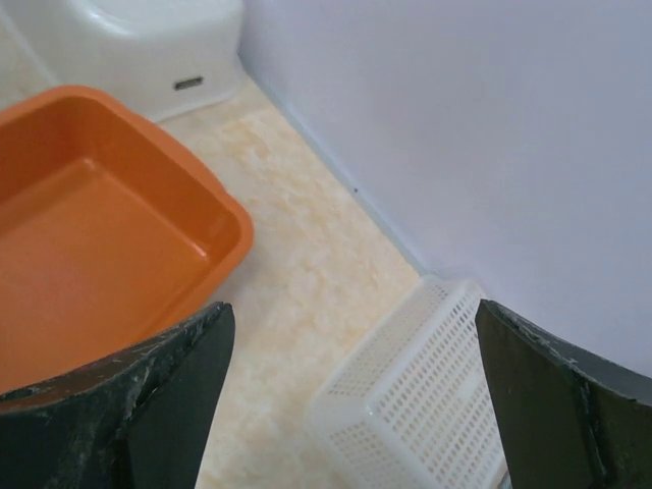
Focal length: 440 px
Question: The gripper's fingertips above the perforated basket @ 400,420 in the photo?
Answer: Yes.

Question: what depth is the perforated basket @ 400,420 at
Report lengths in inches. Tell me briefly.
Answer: 20.8 in from the camera.

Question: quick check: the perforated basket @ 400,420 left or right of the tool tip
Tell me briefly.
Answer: The perforated basket @ 400,420? right.

